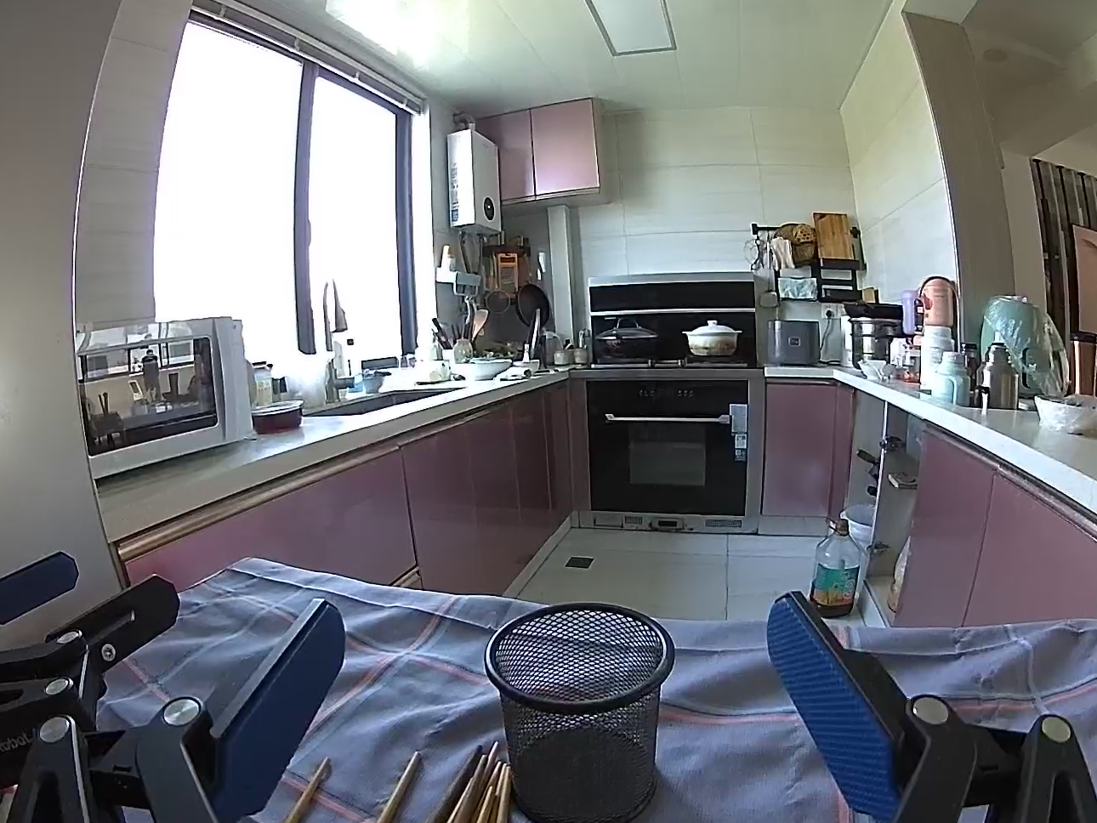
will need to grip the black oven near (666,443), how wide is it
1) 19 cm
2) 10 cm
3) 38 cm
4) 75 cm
4

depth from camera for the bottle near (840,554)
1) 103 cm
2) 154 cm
2

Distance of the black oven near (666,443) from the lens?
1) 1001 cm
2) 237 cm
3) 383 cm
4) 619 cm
2

